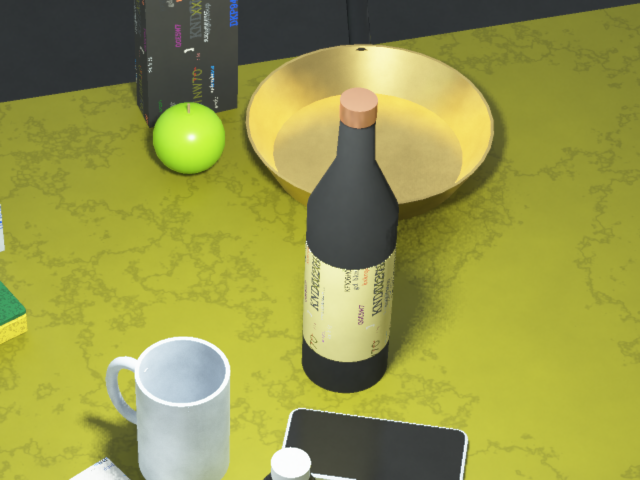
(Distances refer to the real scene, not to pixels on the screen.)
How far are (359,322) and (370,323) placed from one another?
0.038ft

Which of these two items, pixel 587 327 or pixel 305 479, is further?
pixel 587 327

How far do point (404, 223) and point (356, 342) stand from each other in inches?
9.20

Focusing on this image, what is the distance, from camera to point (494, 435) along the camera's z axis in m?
1.839

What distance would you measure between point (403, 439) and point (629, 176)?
42.3 centimetres

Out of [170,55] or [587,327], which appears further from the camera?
[170,55]

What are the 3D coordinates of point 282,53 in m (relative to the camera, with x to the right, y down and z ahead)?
(-0.060, -0.301, 3.451)

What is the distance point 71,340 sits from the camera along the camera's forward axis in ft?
6.251

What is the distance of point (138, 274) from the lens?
1969 mm

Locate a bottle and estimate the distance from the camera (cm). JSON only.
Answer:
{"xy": [350, 258], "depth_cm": 175.7}

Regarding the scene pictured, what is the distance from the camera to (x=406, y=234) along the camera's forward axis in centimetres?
201.9

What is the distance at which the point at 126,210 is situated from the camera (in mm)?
2031

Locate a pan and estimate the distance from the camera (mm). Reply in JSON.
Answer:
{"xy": [412, 120], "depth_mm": 2134}

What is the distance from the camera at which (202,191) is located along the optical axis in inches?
80.86

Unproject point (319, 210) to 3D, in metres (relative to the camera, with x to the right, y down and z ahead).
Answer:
(0.000, -0.024, 1.748)

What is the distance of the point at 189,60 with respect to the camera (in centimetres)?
208.0

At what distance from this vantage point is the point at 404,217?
2.028 m

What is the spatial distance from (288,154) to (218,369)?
383mm

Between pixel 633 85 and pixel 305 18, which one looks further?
pixel 305 18
